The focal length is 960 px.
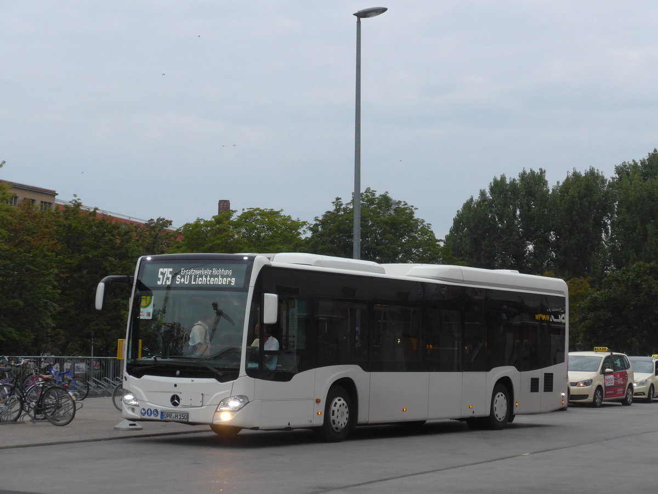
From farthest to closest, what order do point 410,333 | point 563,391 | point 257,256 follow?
point 563,391 → point 410,333 → point 257,256

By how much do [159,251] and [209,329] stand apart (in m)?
46.0

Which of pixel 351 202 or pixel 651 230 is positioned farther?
pixel 651 230

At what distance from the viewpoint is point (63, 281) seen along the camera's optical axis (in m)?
49.0

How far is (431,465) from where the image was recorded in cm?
1193

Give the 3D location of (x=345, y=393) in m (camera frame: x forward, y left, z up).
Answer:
(15.05, -0.25, -2.31)

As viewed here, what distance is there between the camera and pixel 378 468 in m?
11.4

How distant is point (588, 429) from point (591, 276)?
5053 cm

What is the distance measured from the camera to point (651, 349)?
47.3 meters

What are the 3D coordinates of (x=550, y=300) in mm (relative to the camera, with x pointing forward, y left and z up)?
(20344, -4721, -1138)

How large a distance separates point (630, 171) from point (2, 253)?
50.2 m

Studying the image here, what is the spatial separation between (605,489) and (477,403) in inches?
322

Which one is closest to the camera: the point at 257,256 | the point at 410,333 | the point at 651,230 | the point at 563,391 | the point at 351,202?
the point at 257,256

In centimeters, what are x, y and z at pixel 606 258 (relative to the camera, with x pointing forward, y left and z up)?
(6838, -1987, -80)

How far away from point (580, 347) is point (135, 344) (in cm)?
3745

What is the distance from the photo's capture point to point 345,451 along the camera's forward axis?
13.5 m

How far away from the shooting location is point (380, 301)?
15.9 m

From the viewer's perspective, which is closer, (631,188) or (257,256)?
(257,256)

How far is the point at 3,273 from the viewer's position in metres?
38.3

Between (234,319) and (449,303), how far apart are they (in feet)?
17.4

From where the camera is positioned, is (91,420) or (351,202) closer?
(91,420)

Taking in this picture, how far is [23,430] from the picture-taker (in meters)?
15.8

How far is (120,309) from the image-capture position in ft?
160
